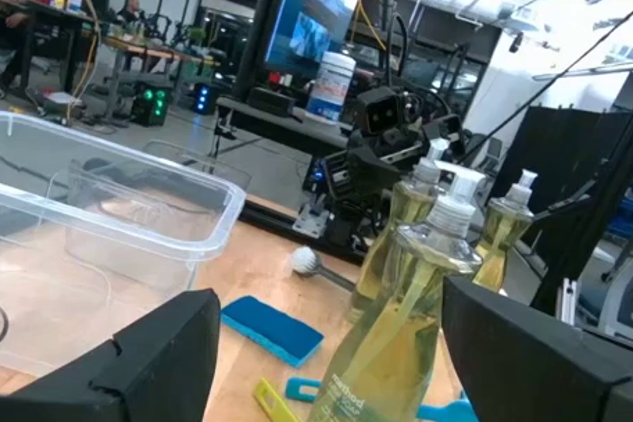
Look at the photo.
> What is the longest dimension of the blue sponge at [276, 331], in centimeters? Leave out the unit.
10.7
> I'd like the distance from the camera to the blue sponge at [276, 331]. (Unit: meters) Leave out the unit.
0.486
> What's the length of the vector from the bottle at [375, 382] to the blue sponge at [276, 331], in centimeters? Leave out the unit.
18.2
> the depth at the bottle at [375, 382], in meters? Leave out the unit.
0.320
